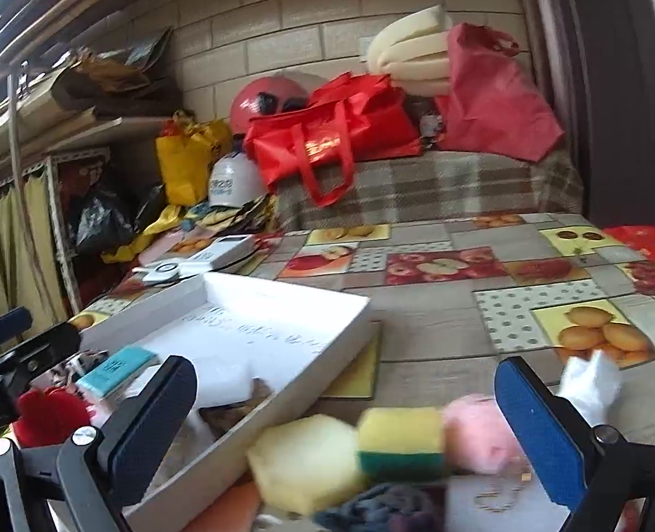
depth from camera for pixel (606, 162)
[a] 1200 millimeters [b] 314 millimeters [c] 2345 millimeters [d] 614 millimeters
[d]
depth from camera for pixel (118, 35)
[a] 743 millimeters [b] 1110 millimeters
[b]
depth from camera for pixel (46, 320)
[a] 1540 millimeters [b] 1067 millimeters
[b]
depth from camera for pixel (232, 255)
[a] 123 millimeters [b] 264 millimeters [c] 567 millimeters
[c]
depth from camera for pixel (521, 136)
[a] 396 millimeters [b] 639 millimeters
[b]
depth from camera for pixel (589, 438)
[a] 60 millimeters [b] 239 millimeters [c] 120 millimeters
[a]
